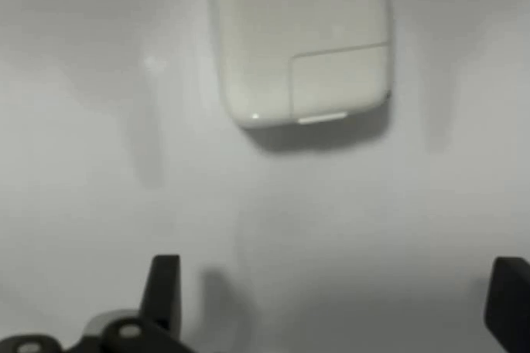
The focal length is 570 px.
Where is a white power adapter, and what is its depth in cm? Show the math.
Pixel: (301, 18)
Endpoints: (213, 41), (393, 21)
Span in pixels = √((393 − 213)² + (41 − 21)²) = 181 px
Physical span ≈ 4.7 cm
Depth = focal length × physical span / span in pixels = 570 × 4.7 / 181 = 14.8 cm
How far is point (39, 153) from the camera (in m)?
0.177
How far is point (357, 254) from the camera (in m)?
0.201
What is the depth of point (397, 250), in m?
0.202
